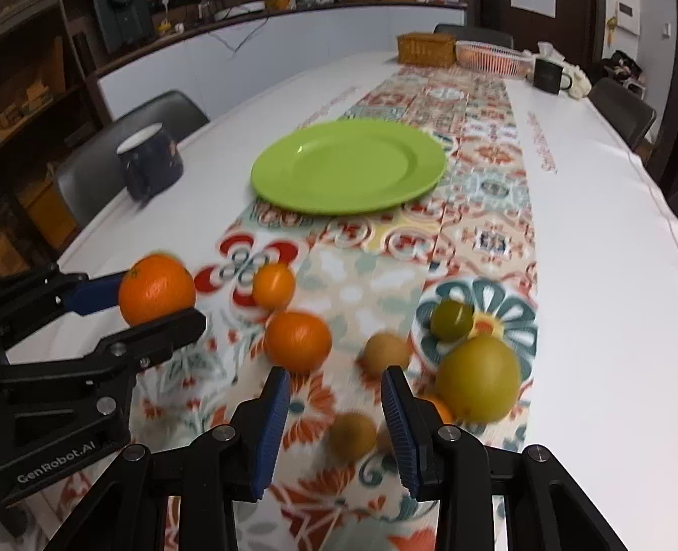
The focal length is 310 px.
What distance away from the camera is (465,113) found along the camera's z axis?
18.14 inches

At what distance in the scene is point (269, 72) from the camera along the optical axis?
129.7 cm

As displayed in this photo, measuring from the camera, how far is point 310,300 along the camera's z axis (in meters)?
0.230

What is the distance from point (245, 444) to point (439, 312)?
0.147m

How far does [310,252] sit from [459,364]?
0.528 feet

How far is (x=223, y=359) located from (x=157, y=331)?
9.8cm

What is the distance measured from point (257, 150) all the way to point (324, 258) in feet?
0.860

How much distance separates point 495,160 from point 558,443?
13.16 inches

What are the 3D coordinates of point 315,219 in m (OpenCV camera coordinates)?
(-0.022, -0.053, 0.292)

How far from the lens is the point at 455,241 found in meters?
0.255

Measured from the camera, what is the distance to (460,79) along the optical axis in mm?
636

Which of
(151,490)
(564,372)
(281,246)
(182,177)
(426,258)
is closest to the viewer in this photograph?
(151,490)

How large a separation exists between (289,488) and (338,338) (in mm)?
104

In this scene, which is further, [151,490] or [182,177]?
[182,177]

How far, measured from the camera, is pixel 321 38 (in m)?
1.568

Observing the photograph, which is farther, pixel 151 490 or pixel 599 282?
pixel 599 282

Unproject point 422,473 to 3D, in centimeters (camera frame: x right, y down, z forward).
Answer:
(2.1, 5.0, 6.5)

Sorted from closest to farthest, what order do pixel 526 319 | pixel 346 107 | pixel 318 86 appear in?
1. pixel 526 319
2. pixel 346 107
3. pixel 318 86

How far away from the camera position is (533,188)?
11.83 inches

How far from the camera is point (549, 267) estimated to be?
0.225 meters

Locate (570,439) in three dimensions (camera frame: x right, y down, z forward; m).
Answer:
(0.148, 0.101, 0.135)

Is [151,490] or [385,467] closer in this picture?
[151,490]

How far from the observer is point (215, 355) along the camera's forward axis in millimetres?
207
